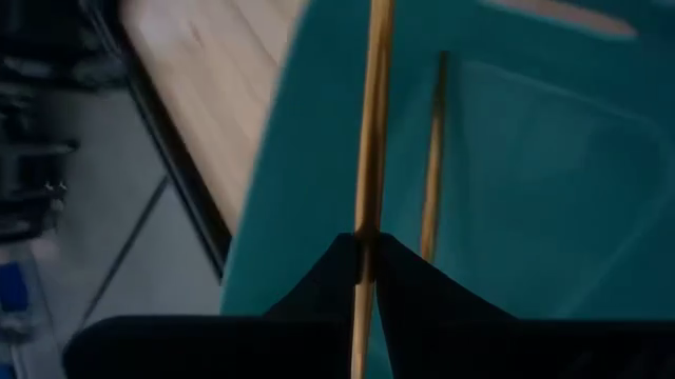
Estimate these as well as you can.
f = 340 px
In this picture, how far from the camera is point (51, 186), in centimetres? Leave out the unit.
317.8
How far is point (315, 233) from where the picture was taken, in centimetres? Leave out the unit.
17.8
Check: point (291, 113) nearer than 30 cm to camera? (yes/no)
yes
From the camera, how far is point (574, 106), in centimetres? Leave out the unit.
14.3
Would you say point (468, 282) or point (283, 155) is farther from the camera?
point (468, 282)
distance point (291, 113) and point (574, 106)
[centimetres] Leave out the unit.
11.9
Where along the depth axis is point (448, 216), counting from the camera, in centimetres? Leave out the unit.
17.7
Between point (51, 186) and point (283, 155), what's the distance, in centimetres? Leave out the unit.
405.3
